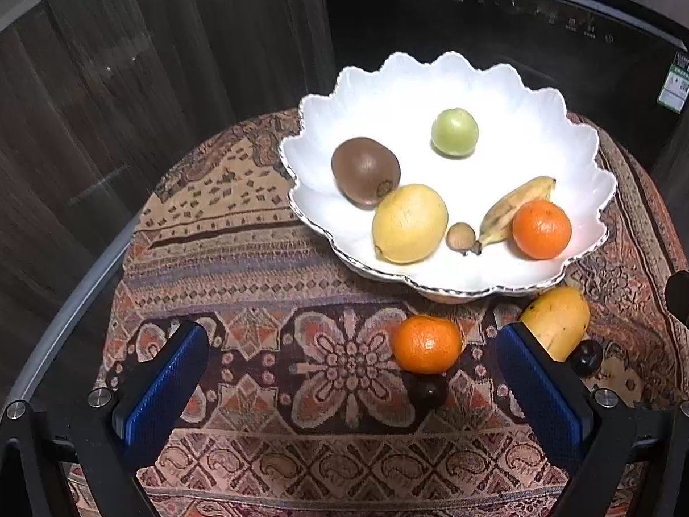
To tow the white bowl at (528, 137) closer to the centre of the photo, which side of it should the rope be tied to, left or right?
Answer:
left
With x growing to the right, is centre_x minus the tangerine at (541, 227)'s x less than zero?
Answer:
yes
